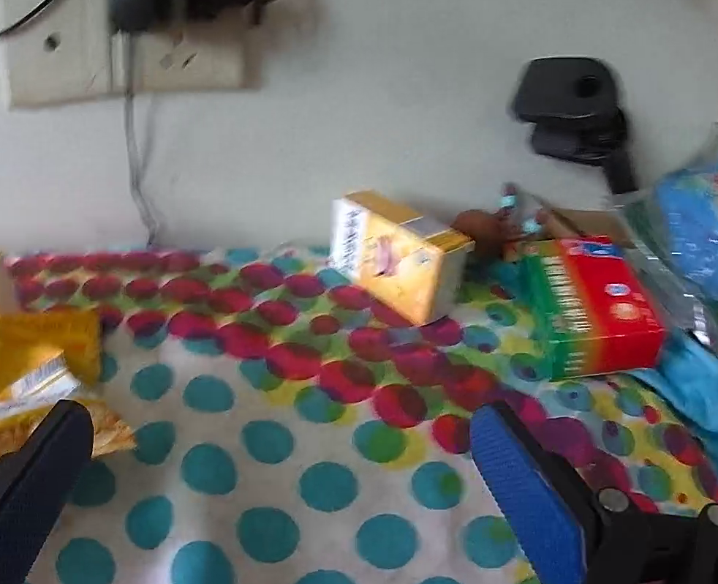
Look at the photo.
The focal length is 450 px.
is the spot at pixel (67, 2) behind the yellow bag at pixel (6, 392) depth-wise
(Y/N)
Y

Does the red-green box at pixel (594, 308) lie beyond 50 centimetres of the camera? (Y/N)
N

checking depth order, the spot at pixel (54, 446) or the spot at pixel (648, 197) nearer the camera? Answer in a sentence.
Depth-wise, of the spot at pixel (54, 446) and the spot at pixel (648, 197), the nearer is the spot at pixel (54, 446).

